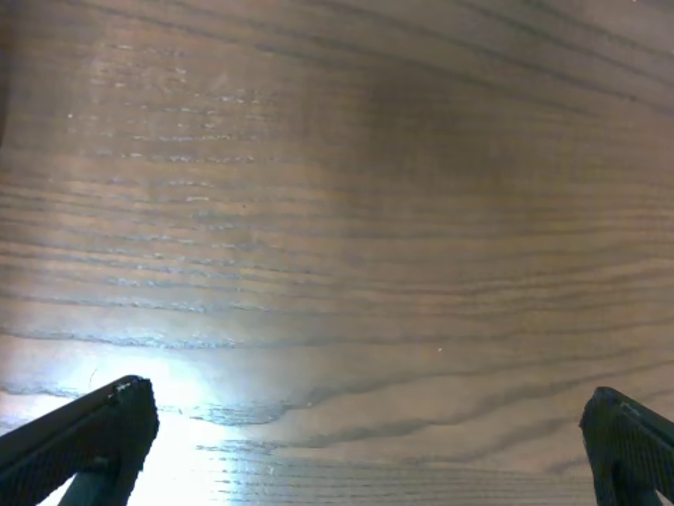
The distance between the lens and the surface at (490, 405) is twenty-four centimetres.
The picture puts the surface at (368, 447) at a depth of twenty-three centimetres.
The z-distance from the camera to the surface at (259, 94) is twenty-two centimetres.
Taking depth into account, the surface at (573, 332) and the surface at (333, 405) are thirteen centimetres apart.
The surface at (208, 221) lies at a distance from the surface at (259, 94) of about seven centimetres.
